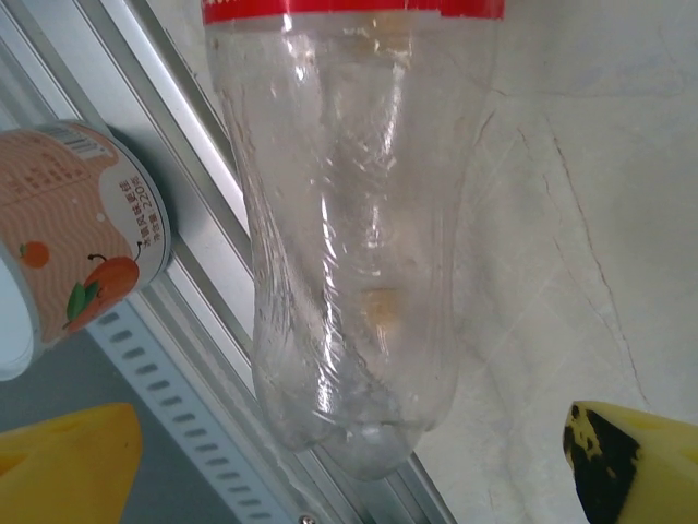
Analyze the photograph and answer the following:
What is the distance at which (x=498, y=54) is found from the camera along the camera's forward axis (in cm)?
11.2

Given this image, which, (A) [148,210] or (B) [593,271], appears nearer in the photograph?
(B) [593,271]

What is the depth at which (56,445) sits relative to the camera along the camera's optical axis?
0.07 metres

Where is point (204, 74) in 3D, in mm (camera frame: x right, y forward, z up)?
(-46, 141, 62)

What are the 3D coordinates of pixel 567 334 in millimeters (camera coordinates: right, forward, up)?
(74, 141, -23)

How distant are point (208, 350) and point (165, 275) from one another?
3.9cm

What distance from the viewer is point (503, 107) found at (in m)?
0.12

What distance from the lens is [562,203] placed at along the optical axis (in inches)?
4.86

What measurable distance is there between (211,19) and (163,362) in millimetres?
172

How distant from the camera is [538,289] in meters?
0.14

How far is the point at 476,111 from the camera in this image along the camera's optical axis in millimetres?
116

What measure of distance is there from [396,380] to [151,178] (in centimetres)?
11.4

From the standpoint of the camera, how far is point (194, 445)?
236 mm

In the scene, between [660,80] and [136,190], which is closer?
[660,80]

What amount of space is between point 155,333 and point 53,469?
0.464 ft

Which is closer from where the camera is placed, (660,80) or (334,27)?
(334,27)

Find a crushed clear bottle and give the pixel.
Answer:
(349,241)

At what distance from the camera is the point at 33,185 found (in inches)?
4.89
